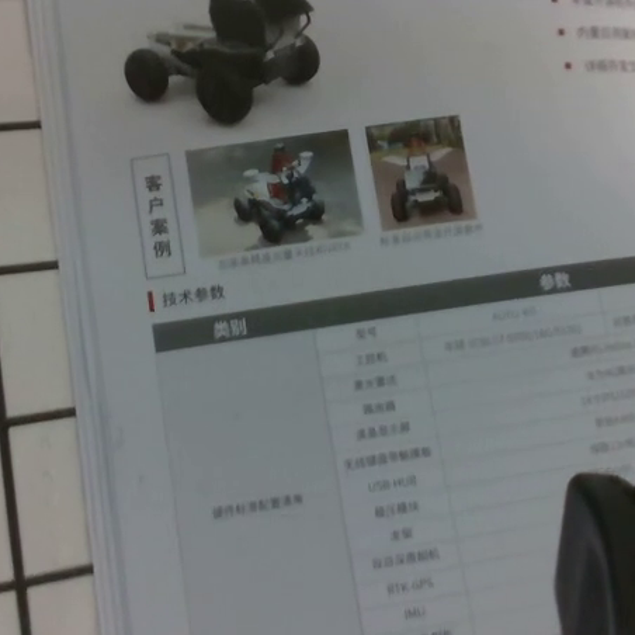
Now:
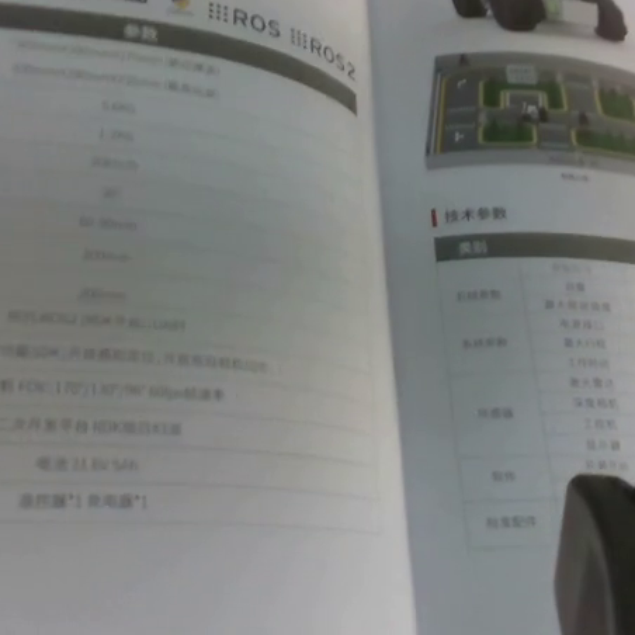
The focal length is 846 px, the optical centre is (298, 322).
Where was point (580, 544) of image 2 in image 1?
on the gripper
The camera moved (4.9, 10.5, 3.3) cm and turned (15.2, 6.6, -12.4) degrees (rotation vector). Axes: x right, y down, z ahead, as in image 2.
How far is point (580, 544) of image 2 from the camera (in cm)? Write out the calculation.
Match in image 1: it moves with the camera, so can't triangulate
Estimated depth ≈ 10.4 cm
